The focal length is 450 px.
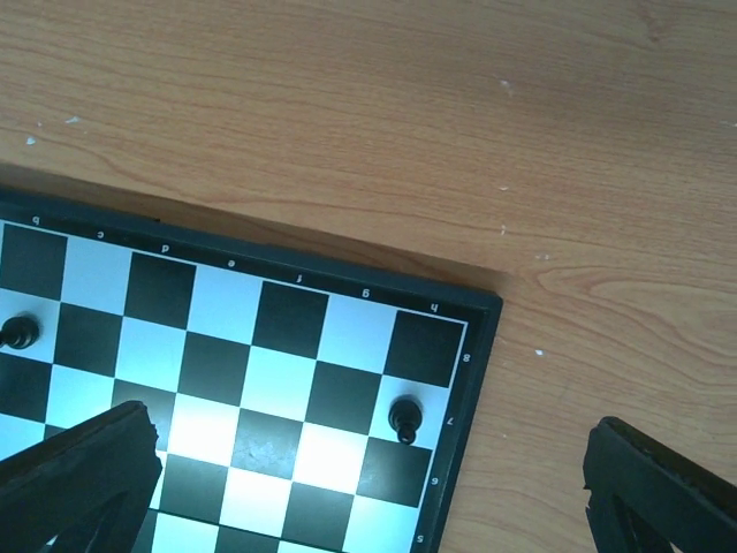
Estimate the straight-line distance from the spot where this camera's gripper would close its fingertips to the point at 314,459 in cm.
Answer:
13.7

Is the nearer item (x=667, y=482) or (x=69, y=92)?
(x=667, y=482)

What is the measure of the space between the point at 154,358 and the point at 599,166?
22.9 centimetres

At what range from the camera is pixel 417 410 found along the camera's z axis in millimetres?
210

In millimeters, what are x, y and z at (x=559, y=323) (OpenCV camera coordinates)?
(93, 23, 220)

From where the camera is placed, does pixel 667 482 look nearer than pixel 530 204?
Yes

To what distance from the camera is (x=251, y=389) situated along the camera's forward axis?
8.44 inches

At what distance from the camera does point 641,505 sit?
74mm

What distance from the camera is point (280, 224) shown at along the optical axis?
0.724 ft

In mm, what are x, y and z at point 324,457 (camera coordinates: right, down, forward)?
(-22, 88, 217)

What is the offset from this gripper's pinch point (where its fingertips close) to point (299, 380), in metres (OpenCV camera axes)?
(-0.034, 0.016, 0.117)

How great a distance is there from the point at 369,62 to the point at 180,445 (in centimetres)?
20.5

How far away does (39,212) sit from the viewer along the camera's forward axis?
209 mm

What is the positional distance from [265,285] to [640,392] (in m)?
0.19

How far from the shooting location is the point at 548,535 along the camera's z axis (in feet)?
0.77

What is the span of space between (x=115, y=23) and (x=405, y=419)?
0.755 feet

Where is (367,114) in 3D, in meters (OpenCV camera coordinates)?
(-0.001, -0.076, 0.212)

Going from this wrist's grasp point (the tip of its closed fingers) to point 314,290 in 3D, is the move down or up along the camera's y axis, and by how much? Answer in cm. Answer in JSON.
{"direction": "up", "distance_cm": 2.7}

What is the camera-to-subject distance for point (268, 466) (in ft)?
0.72

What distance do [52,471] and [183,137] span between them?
186 millimetres

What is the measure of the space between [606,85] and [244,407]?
0.23 m

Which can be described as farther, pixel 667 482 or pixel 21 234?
pixel 21 234

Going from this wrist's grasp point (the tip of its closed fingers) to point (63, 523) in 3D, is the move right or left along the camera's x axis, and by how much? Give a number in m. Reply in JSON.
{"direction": "left", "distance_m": 0.048}

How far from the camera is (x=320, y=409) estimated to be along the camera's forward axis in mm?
214

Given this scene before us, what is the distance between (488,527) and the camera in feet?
0.77
